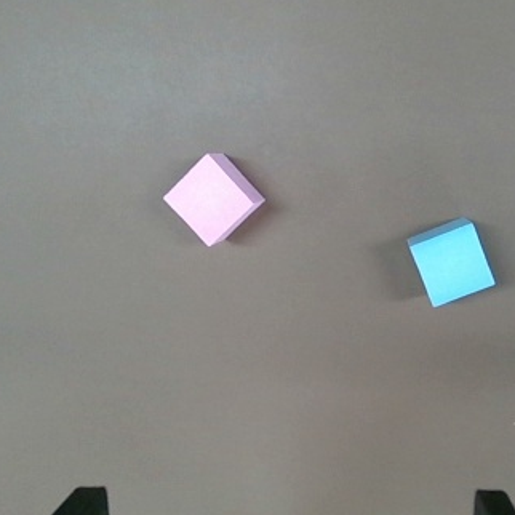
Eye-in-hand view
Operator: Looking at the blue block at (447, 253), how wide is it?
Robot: Roughly 5.8 centimeters.
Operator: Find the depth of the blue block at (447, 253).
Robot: Around 55.7 centimeters.
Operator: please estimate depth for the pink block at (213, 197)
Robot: Estimated at 56.5 centimeters.
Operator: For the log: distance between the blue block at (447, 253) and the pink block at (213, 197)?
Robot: roughly 21.7 centimeters
